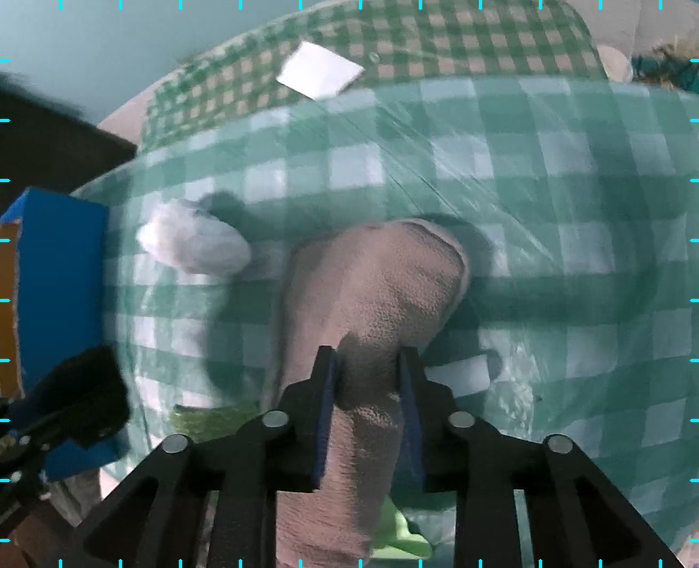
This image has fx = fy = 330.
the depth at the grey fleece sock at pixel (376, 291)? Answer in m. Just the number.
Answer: 0.144
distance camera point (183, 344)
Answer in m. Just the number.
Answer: 0.249
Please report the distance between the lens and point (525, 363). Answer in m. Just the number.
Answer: 0.165
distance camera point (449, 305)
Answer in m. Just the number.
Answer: 0.152
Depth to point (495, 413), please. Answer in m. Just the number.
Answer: 0.169
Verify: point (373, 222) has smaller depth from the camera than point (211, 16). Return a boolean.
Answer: true
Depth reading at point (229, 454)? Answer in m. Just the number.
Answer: 0.070
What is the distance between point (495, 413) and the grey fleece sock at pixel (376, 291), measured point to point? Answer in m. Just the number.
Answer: 0.106
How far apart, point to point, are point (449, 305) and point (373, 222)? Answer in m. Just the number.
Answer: 0.076
